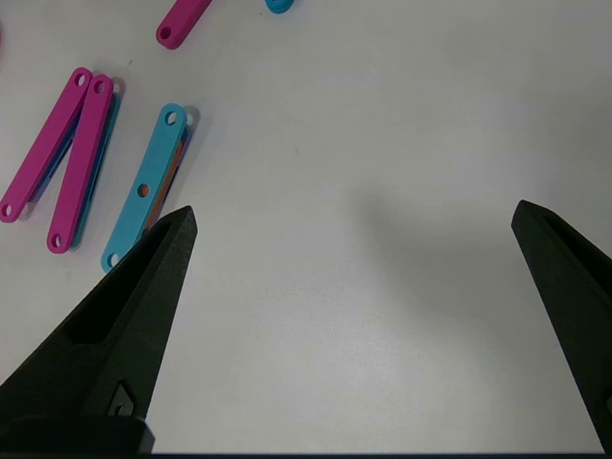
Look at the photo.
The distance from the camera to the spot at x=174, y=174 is 11.0 inches.
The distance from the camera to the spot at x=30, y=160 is 12.3 inches.
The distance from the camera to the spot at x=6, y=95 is 13.7 inches.
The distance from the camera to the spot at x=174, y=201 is 10.9 inches.
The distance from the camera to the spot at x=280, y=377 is 9.3 inches.
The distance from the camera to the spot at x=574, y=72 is 8.0 inches.
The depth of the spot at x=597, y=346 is 3.2 inches.
